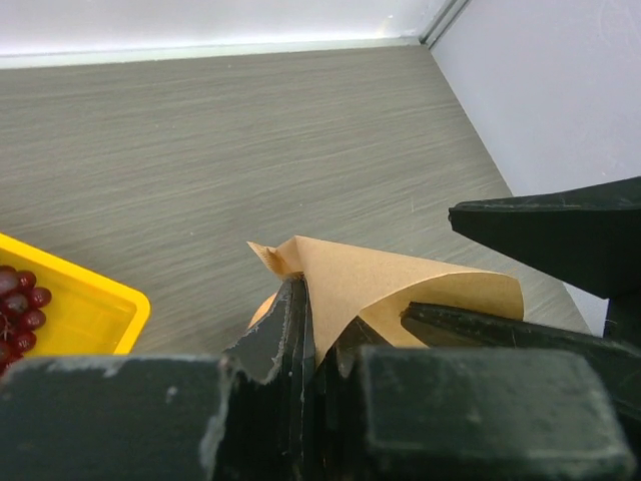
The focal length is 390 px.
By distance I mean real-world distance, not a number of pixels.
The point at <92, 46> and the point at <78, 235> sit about 0.27 m from each other.
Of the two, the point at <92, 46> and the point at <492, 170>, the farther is the point at <492, 170>.
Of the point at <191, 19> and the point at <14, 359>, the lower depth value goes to the point at <14, 359>.
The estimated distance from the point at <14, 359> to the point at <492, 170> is 0.75 m.
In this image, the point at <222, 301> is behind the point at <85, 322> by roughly 0.06 m.
